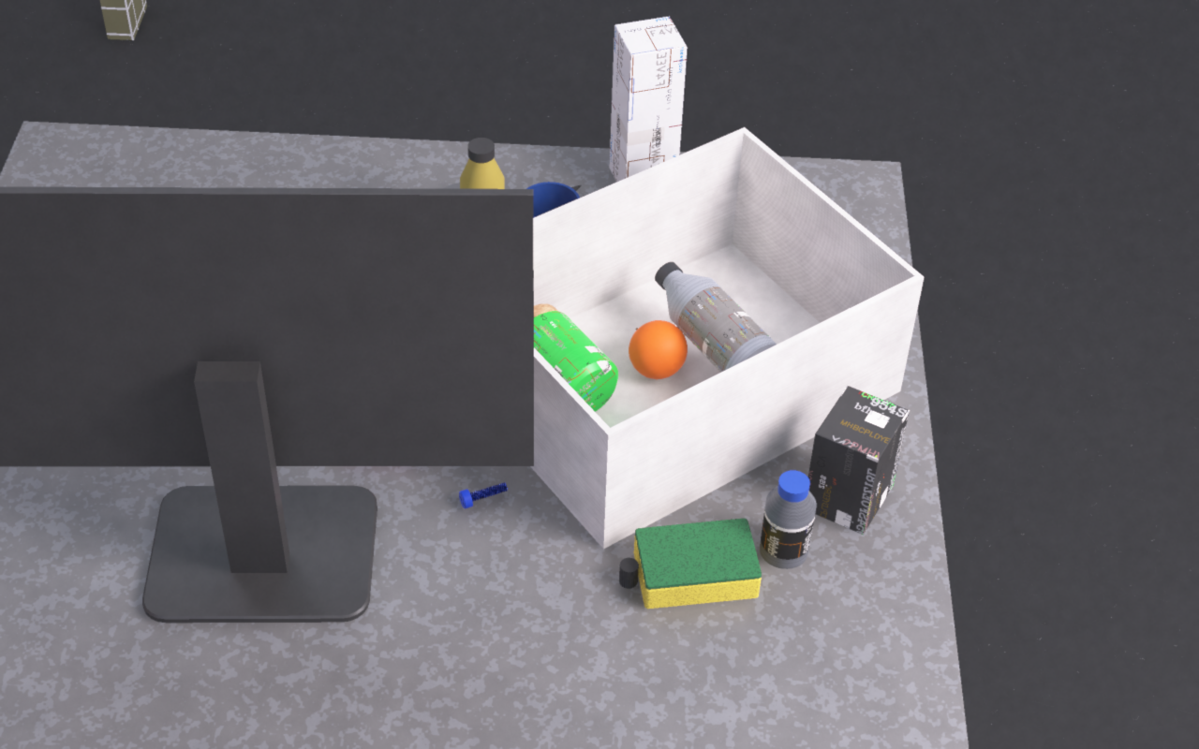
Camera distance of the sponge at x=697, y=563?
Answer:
Around 5.8 feet.
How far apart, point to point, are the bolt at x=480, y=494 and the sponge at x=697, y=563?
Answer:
Around 0.8 feet.
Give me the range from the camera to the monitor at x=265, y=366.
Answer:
Around 5.3 feet.
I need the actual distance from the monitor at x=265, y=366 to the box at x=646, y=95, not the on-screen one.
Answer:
Around 2.2 feet.
